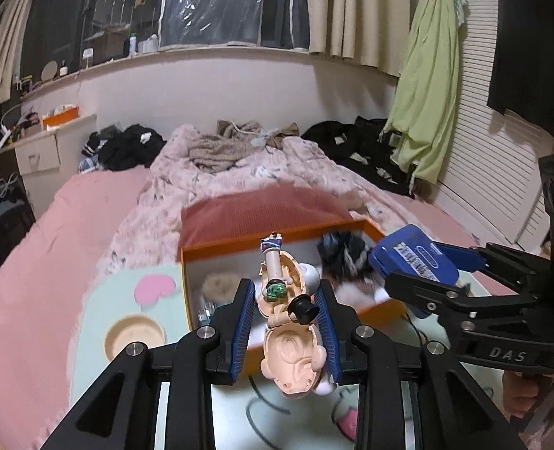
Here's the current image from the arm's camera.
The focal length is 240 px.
camera proximity the peach figurine toy near (290, 339) vs the green garment near (428, 94):
The peach figurine toy.
depth to the tin near (412, 257):
14.1 cm.
estimated depth of the spot at (477, 236):
75.0 cm.
